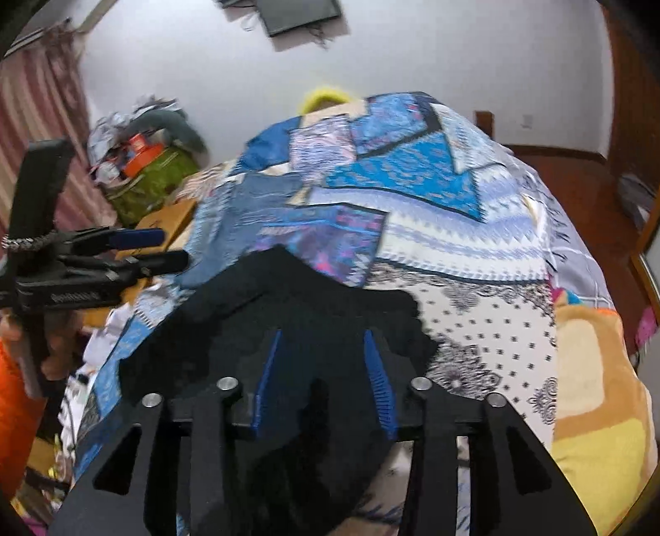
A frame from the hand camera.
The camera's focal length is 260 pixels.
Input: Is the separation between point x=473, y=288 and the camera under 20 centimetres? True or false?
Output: false
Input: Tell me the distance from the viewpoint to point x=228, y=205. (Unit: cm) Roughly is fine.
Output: 56 centimetres
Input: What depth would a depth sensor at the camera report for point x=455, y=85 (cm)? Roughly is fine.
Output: 105 centimetres
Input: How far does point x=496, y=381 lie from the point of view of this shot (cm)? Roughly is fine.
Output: 18 centimetres
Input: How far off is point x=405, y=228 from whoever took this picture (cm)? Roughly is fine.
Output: 32 centimetres
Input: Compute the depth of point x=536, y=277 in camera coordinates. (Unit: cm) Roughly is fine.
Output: 24 centimetres
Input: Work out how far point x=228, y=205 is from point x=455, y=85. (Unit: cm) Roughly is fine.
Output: 139 centimetres
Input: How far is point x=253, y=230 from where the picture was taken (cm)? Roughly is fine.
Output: 50 centimetres
